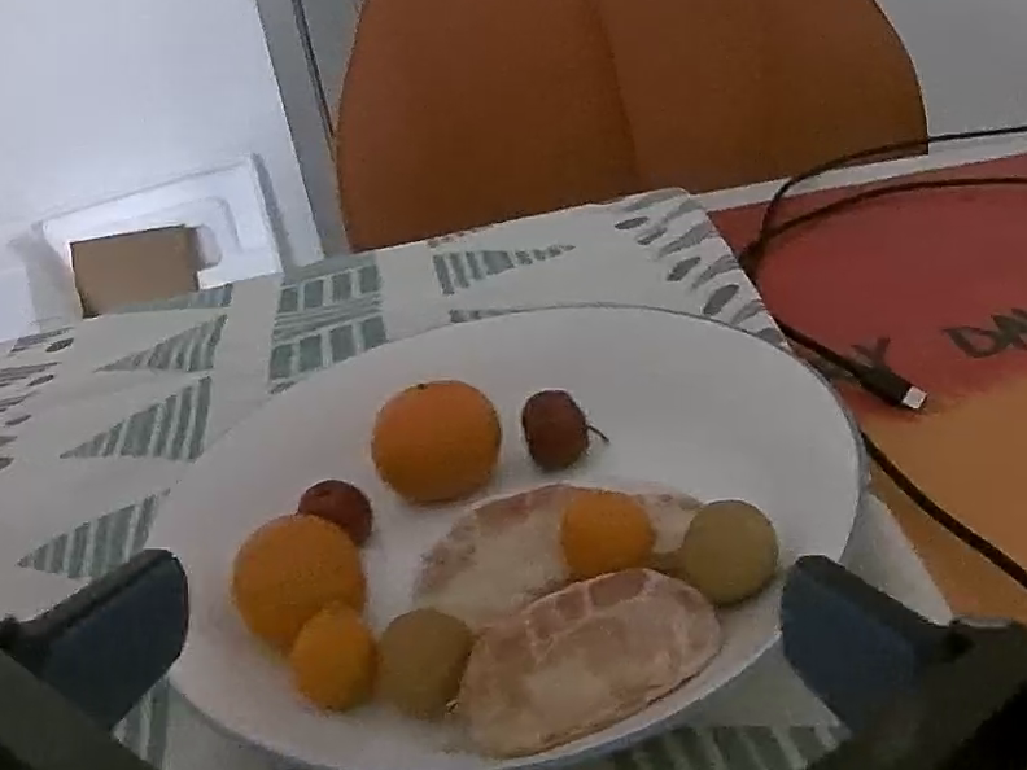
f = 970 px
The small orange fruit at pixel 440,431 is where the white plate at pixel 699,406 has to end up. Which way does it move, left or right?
left
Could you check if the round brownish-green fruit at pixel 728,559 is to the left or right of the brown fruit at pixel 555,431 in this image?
right
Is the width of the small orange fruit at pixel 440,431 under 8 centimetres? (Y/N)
Y
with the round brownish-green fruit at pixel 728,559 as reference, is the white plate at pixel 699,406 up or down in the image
up
